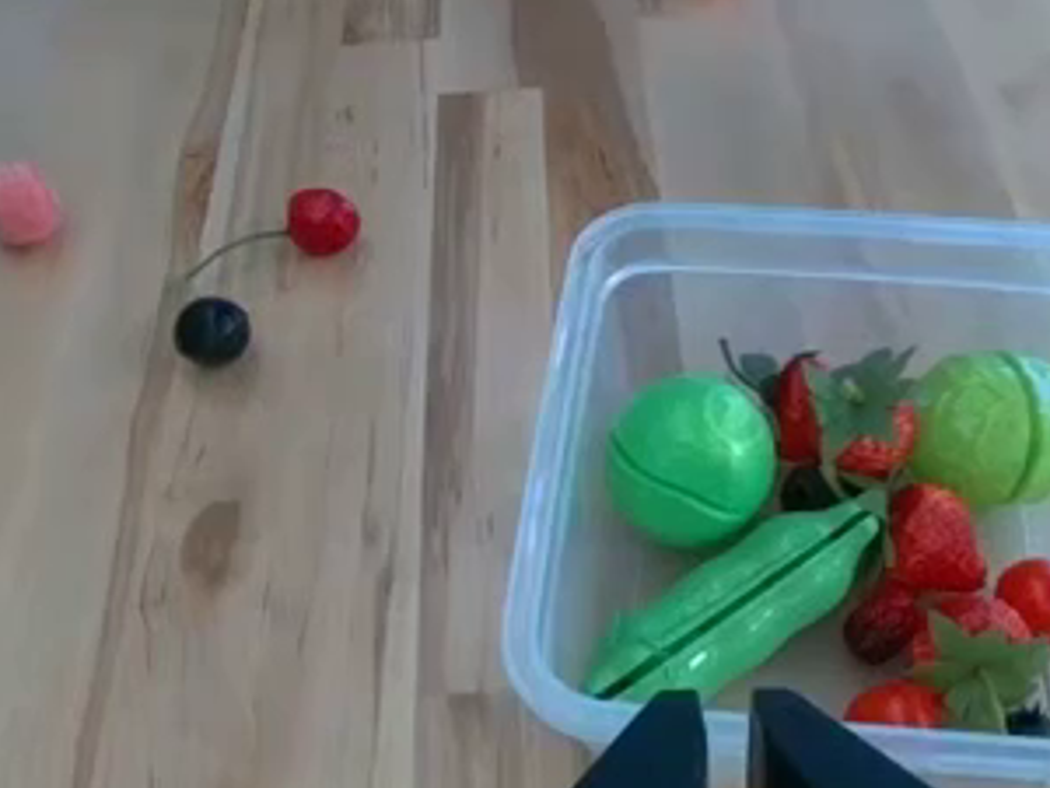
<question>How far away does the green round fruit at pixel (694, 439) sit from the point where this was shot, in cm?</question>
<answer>approximately 36.1 centimetres</answer>
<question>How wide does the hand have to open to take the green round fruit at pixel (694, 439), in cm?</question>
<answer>approximately 5.3 centimetres</answer>
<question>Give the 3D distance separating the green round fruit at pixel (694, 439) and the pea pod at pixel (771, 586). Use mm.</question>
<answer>approximately 55 millimetres</answer>
